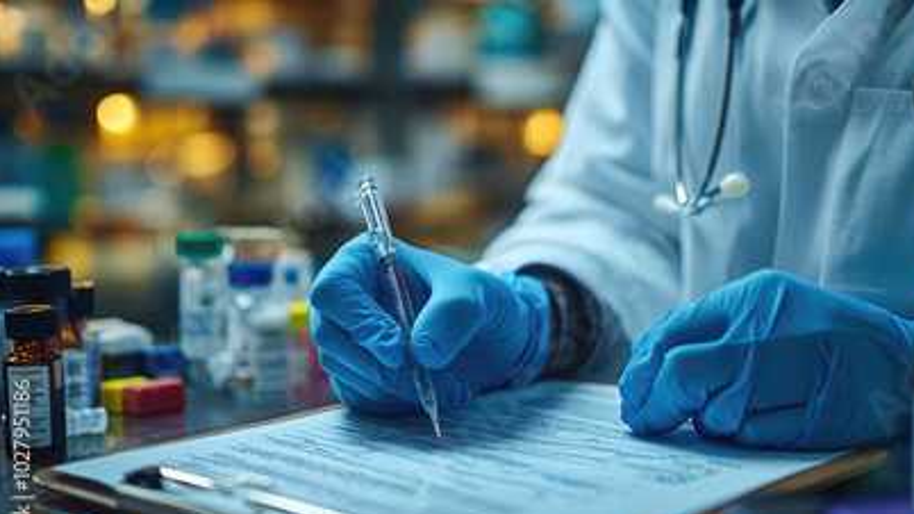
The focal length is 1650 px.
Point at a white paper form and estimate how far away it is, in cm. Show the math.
Pixel: (480, 478)
Endpoints: (64, 471), (828, 458)
Size in pixels = sqrt((828 - 64)^2 + (471 - 458)^2) = 764 px
True size ≈ 33.8 cm
Depth = focal length * true size / size in pixels = 1650 * 33.8 / 764 = 73.0 cm
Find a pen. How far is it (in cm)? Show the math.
Pixel: (396, 287)
Endpoints: (364, 178), (439, 435)
Size in pixels = sqrt((439 - 364)^2 + (435 - 178)^2) = 268 px
True size ≈ 14.3 cm
Depth = focal length * true size / size in pixels = 1650 * 14.3 / 268 = 88.0 cm
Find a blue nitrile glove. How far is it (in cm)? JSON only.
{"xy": [776, 367], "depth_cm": 77.8}
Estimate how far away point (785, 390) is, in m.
0.776
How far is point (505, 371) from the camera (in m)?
0.949
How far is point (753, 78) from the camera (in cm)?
104.9
